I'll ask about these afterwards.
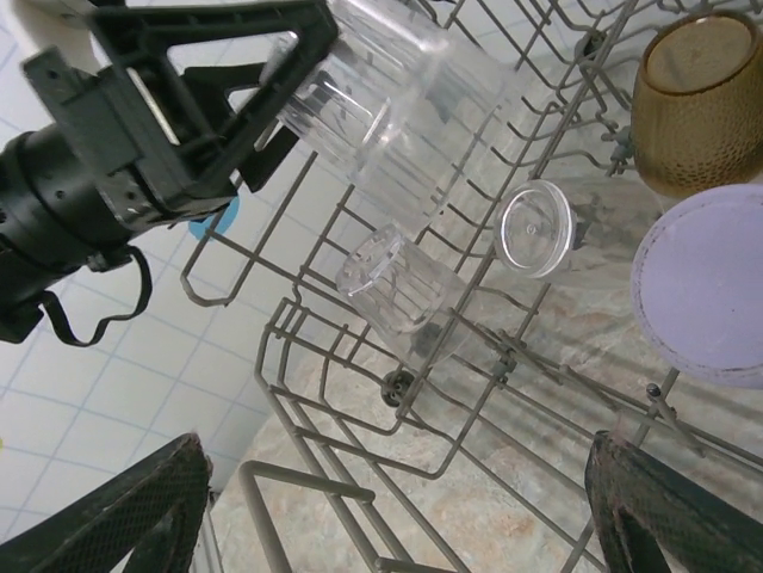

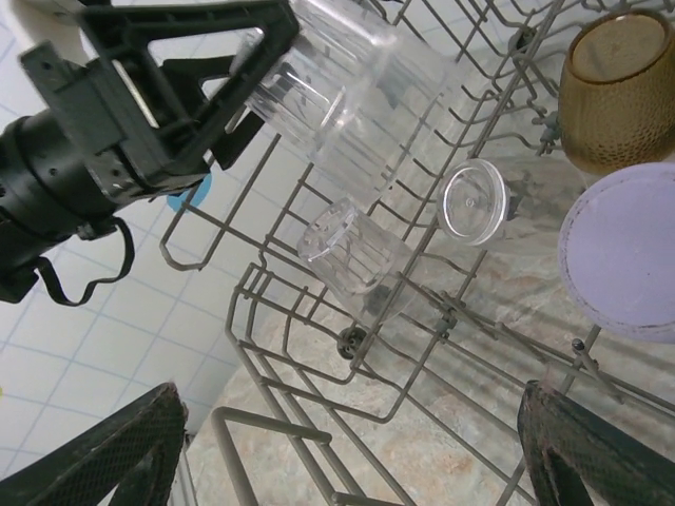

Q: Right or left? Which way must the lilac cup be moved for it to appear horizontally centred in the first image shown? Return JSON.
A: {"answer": "left"}
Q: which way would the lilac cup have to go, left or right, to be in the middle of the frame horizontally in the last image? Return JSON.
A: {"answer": "left"}
